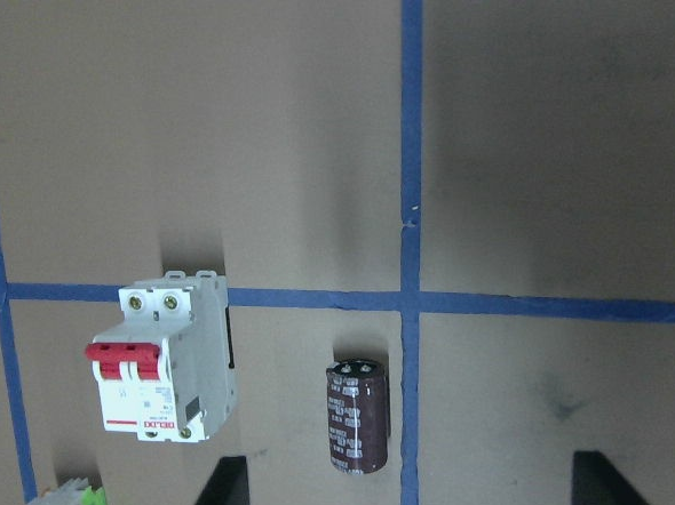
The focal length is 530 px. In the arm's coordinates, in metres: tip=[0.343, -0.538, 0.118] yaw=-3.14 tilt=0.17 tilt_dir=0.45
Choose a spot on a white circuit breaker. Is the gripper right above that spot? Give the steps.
White circuit breaker: pixel (161, 365)
Going straight down, the gripper lands at: (423, 345)
Error right in the image ≈ -0.108 m
Error up in the image ≈ 0.008 m, after correcting for the viewing angle (in raw pixels, the point is below the landing spot)
Image right, in the arm's axes = (cos(yaw), sin(yaw)) = (cos(-3.14), sin(-3.14)) = (-1.000, -0.002)
Image up, in the arm's axes = (-sin(yaw), cos(yaw)) = (0.002, -1.000)
Move = error right × image right + error up × image up = -0.108 × (-1.000, -0.002) + 0.008 × (0.002, -1.000) = (0.108, -0.008) m
New position = tip + move = (0.343, -0.538) + (0.108, -0.008) = (0.451, -0.546) m
Distance to move = √(0.108² + (-0.008)²) = 0.108 m
Lined up (within 0.02 m)? 0.108 ≥ 0.02, so no
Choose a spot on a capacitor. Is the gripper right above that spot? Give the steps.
Capacitor: pixel (357, 389)
Going straight down, the gripper lands at: (423, 345)
Error right in the image ≈ -0.031 m
Error up in the image ≈ -0.015 m
Image right, in the arm's axes = (cos(yaw), sin(yaw)) = (cos(-3.14), sin(-3.14)) = (-1.000, -0.002)
Image up, in the arm's axes = (-sin(yaw), cos(yaw)) = (0.002, -1.000)
Move = error right × image right + error up × image up = -0.031 × (-1.000, -0.002) + (-0.015) × (0.002, -1.000) = (0.031, 0.015) m
New position = tip + move = (0.343, -0.538) + (0.031, 0.015) = (0.374, -0.523) m
Distance to move = √(0.031² + 0.015²) = 0.034 m
Lined up (within 0.02 m)? 0.034 ≥ 0.02, so no
